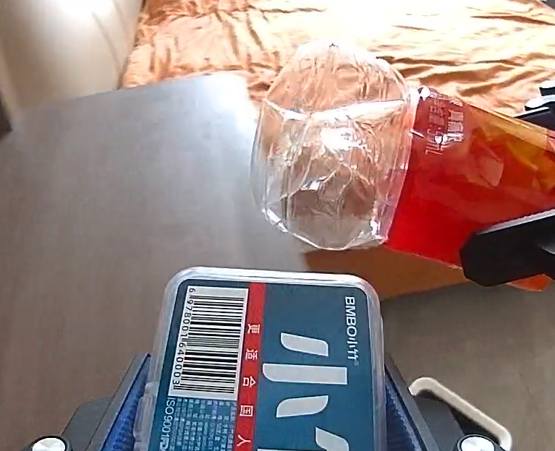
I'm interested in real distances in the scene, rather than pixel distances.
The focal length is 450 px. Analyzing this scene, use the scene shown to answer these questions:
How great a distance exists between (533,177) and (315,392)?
85 mm

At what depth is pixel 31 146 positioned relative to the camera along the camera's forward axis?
1.014 feet

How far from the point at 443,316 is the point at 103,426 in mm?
1140

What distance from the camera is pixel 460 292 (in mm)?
1147

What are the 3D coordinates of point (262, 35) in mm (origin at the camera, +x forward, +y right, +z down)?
(1115, -36, -510)

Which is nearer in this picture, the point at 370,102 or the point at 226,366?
the point at 226,366

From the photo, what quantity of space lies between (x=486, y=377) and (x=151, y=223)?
100.3cm

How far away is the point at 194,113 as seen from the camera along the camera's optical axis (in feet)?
1.094

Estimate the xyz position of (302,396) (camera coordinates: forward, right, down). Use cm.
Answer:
(8.8, 0.5, 3.5)

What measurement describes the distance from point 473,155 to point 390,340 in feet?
3.329

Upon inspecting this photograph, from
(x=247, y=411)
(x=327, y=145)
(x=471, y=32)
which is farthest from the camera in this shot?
(x=471, y=32)

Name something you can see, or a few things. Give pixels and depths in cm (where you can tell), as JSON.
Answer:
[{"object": "bottle", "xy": [373, 164], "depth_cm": 11.5}, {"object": "clear plastic floss box", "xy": [257, 439]}, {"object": "orange cover", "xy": [366, 19], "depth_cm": 125.0}]

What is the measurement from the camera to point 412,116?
11.9cm

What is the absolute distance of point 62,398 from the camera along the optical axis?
0.169 metres

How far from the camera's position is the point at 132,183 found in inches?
10.77

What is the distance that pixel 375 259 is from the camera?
2.869ft

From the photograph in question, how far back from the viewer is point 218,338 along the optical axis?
3.80 inches
